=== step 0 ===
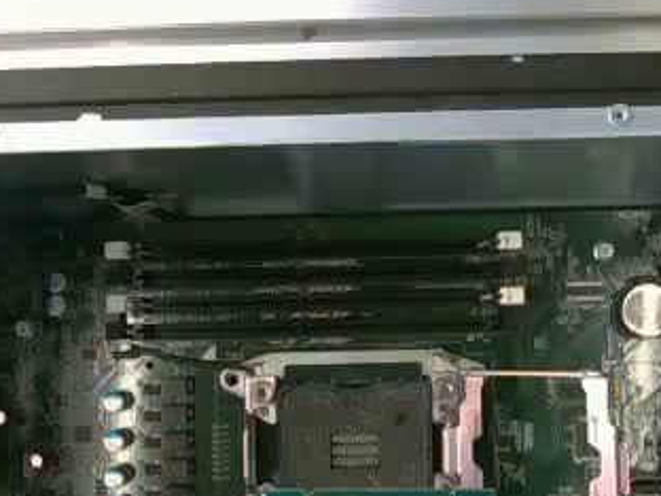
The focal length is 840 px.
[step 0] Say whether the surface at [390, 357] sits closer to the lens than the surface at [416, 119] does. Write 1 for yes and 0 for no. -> 0
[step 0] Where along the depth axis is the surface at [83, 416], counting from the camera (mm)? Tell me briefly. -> Maybe 324 mm.
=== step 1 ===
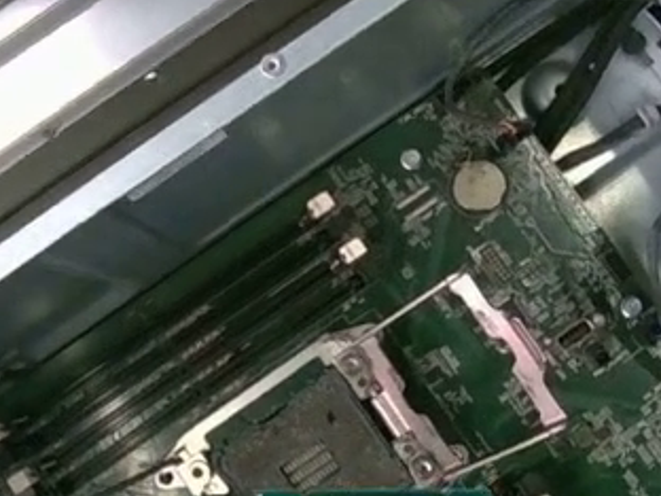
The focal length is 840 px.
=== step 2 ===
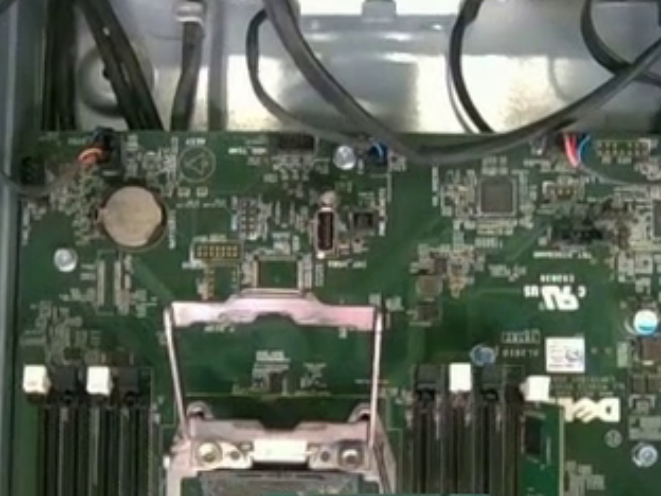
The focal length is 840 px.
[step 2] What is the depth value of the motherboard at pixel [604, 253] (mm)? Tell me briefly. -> Estimated at 283 mm.
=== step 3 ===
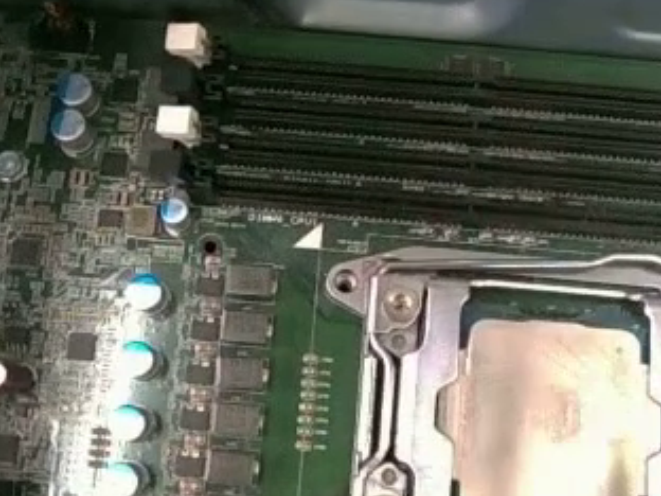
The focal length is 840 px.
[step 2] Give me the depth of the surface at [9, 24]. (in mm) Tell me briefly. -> About 282 mm from the camera.
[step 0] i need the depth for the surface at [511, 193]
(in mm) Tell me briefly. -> Estimated at 302 mm.
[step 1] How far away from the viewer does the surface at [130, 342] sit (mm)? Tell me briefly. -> 318 mm or so.
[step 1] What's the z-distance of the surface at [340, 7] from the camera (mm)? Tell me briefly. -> 180 mm, roughly.
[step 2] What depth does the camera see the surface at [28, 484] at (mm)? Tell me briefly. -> 276 mm, roughly.
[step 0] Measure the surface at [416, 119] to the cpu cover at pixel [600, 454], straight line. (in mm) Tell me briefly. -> The distance is about 189 mm.
